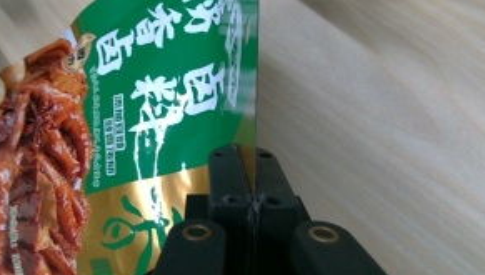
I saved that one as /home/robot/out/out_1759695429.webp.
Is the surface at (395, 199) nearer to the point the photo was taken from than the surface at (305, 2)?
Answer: yes
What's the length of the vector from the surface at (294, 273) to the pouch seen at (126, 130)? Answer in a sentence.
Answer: The actual distance between the surface at (294, 273) and the pouch seen at (126, 130) is close to 130 mm.
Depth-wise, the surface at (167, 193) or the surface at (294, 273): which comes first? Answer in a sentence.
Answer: Between the surface at (294, 273) and the surface at (167, 193), the nearer to the camera turns out to be the surface at (294, 273).
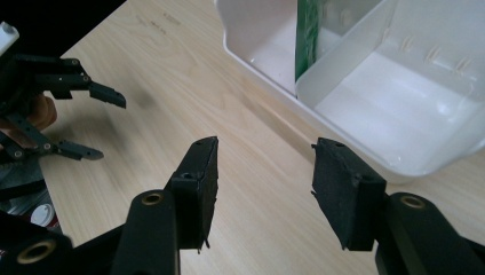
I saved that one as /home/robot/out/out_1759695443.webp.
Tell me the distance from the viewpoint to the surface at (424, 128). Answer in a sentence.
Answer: The surface at (424, 128) lies at roughly 217 mm from the camera.
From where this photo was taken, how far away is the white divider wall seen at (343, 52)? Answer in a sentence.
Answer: The white divider wall seen at (343, 52) lies at roughly 225 mm from the camera.
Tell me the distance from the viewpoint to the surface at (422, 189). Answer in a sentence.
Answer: From the lens, the surface at (422, 189) is about 199 mm away.
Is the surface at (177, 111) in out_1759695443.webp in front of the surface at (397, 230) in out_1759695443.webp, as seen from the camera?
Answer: no
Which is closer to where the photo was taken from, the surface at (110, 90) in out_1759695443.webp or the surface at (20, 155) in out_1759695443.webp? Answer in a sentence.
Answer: Of the surface at (110, 90) in out_1759695443.webp and the surface at (20, 155) in out_1759695443.webp, nearest the camera position is the surface at (20, 155) in out_1759695443.webp.
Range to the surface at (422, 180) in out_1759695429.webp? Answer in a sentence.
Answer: The surface at (422, 180) in out_1759695429.webp is at a depth of 163 mm.
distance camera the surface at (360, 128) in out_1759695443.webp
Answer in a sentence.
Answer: Measured from the camera, the surface at (360, 128) in out_1759695443.webp is 233 mm away.
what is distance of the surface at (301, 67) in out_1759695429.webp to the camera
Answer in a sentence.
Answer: The surface at (301, 67) in out_1759695429.webp has a depth from the camera of 187 mm.
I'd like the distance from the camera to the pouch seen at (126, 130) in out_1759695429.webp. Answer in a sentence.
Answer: Relative to the camera, the pouch seen at (126, 130) in out_1759695429.webp sits at a depth of 178 mm.
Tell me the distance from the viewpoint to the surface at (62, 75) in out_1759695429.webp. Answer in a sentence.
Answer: The surface at (62, 75) in out_1759695429.webp appears at a camera distance of 202 mm.
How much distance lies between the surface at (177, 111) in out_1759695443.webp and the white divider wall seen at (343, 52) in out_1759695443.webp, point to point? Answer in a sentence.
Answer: As the crow flies, the surface at (177, 111) in out_1759695443.webp to the white divider wall seen at (343, 52) in out_1759695443.webp is 199 mm.
